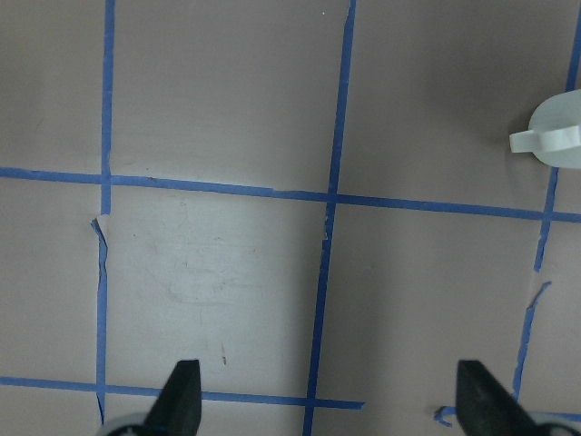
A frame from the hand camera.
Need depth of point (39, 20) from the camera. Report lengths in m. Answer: The camera is 0.420 m from point (39, 20).
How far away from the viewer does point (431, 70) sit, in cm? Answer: Roughly 43.9 cm from the viewpoint.
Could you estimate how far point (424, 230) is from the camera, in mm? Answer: Somewhere near 464 mm.
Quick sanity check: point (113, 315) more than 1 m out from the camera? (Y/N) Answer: N
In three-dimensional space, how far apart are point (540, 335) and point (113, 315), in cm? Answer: It comes to 48.7 cm.
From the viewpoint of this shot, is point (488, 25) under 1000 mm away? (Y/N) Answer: Y
